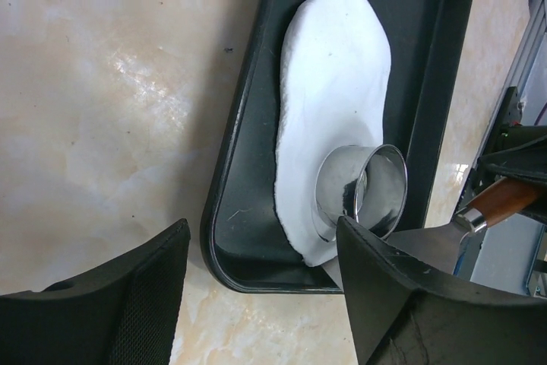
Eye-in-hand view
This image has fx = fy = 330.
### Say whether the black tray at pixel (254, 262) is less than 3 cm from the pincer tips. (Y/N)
N

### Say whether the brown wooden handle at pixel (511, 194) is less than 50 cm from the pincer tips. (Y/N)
Y

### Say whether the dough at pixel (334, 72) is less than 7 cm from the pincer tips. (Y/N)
N

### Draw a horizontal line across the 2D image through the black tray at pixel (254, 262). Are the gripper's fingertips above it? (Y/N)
Y

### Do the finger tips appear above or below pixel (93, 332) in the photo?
above

